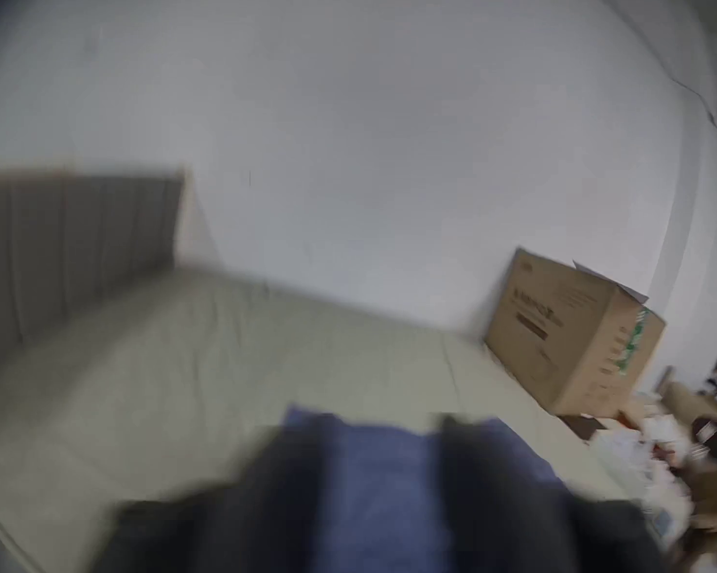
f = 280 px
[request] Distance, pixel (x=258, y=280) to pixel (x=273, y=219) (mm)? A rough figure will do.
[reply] approx. 271 millimetres
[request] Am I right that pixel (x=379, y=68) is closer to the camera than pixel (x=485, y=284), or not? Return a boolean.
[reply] true
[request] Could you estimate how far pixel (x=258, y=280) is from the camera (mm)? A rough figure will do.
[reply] approx. 1165 millimetres
